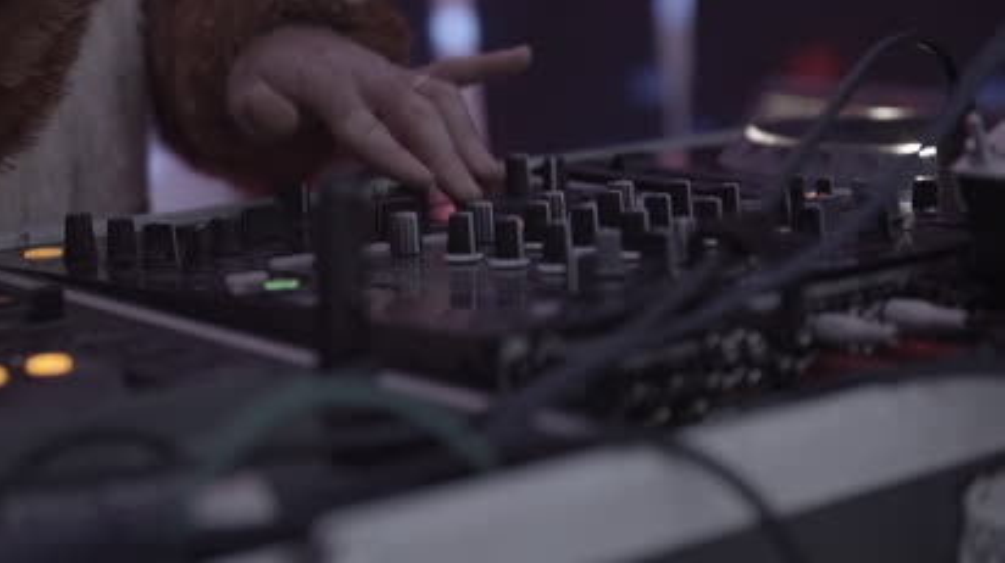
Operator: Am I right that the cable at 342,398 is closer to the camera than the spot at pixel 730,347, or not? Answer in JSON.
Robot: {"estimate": true}
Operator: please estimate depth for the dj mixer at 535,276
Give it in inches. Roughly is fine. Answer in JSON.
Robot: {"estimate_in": 38}
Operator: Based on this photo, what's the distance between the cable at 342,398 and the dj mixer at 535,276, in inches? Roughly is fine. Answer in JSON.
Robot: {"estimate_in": 11}
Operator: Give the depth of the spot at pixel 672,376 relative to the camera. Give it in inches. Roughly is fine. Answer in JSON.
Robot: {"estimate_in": 32}
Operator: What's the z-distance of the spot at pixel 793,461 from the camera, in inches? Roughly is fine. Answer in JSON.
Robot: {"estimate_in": 31}
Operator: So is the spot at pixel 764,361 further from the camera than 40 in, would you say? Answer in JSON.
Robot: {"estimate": false}
